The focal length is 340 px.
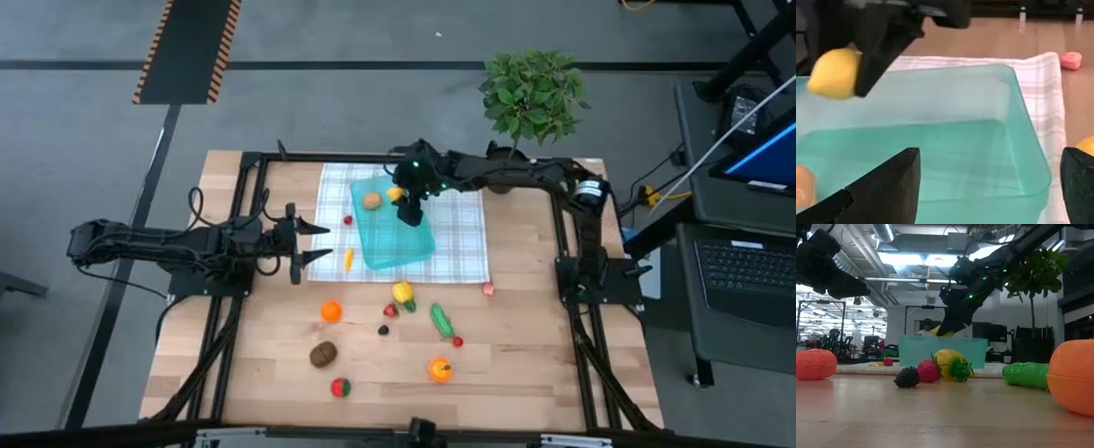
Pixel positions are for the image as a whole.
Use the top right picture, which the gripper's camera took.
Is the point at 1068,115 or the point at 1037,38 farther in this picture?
the point at 1037,38

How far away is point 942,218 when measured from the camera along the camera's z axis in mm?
227

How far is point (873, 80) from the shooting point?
292 mm

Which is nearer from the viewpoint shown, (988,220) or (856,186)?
(856,186)

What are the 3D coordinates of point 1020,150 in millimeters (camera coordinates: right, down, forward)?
(73, 37, 329)

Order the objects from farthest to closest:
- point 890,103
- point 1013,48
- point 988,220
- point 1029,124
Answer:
point 1013,48
point 890,103
point 1029,124
point 988,220

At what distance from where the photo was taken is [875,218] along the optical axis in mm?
68

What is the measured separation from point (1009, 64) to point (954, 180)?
247 millimetres

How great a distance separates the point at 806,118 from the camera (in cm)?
39.8

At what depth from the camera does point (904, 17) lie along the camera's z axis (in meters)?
0.29

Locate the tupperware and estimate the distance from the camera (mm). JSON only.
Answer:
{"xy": [969, 137], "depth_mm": 375}

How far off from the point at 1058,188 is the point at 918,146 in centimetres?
15.0

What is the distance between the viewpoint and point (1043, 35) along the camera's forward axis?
59.4 cm

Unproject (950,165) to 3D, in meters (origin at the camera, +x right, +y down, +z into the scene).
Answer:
(0.006, 0.052, 0.340)

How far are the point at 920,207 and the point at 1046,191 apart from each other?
81 mm

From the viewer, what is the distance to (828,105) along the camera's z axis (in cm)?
39.6

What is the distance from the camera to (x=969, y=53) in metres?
0.56

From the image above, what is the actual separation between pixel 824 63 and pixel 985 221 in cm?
17.7
